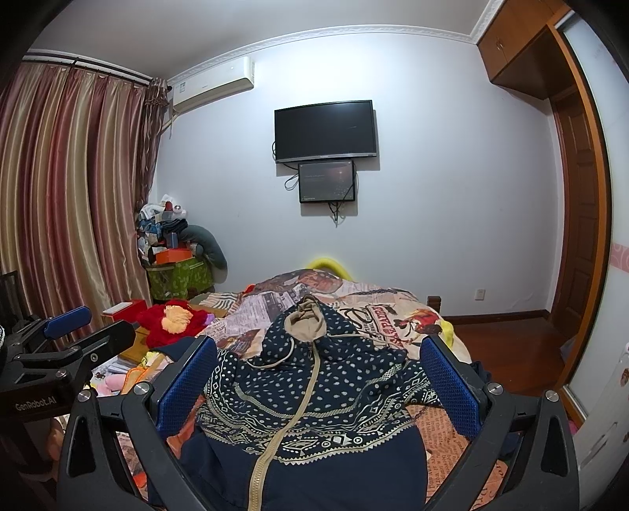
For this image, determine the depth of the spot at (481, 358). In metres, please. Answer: About 1.217 m.
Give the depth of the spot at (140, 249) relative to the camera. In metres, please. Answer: Roughly 1.620 m.
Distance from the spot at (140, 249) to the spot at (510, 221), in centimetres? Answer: My estimate is 302.0 cm.
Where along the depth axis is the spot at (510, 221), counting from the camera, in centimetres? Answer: 143.0 cm, roughly.
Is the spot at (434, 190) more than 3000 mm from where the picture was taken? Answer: No.
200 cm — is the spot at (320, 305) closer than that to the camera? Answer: Yes.
